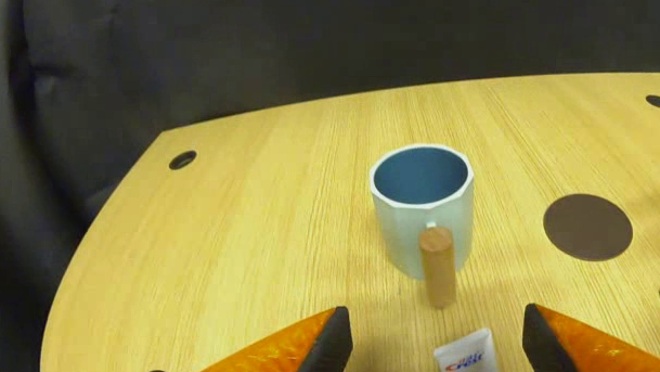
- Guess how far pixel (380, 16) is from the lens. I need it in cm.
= 44.8
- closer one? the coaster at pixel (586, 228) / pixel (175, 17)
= coaster at pixel (586, 228)
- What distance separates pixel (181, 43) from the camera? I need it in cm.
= 50.3
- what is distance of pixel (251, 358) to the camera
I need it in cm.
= 10.5
